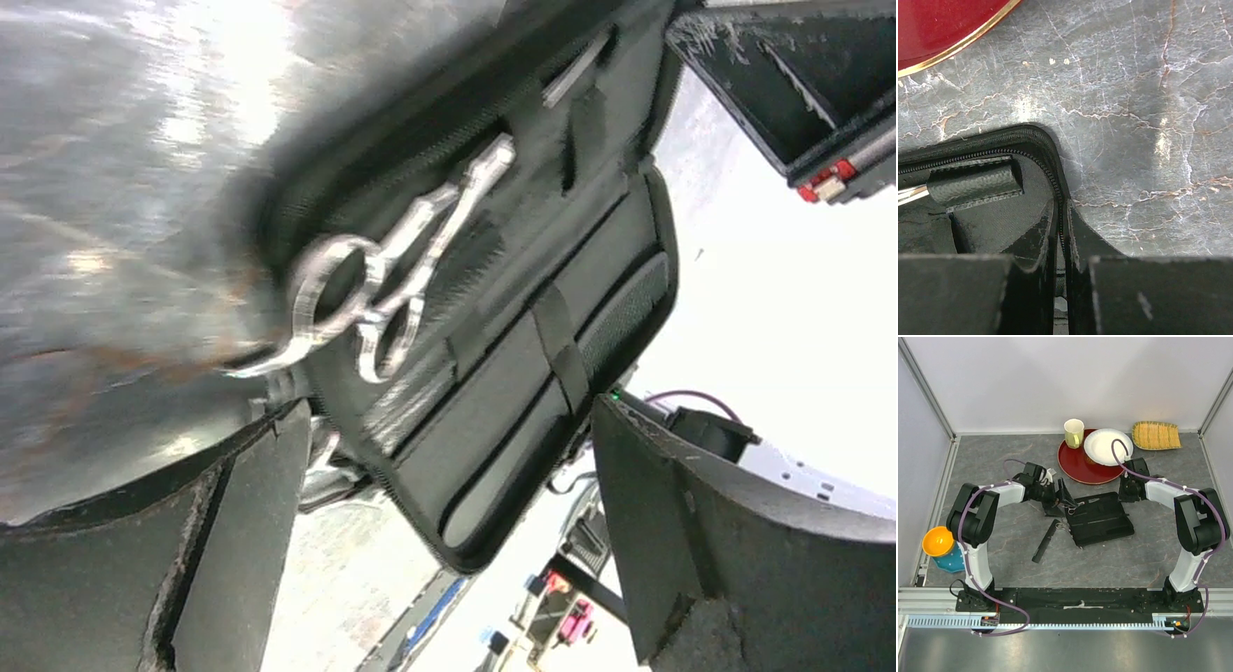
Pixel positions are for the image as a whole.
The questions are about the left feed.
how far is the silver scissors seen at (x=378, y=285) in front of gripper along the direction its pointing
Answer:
Looking down the gripper's axis, the fingertips are behind the silver scissors seen at (x=378, y=285) by 2.2 cm.
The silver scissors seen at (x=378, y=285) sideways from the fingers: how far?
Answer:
I need to move sideways to line up with the silver scissors seen at (x=378, y=285), and the move is 1.9 cm left.
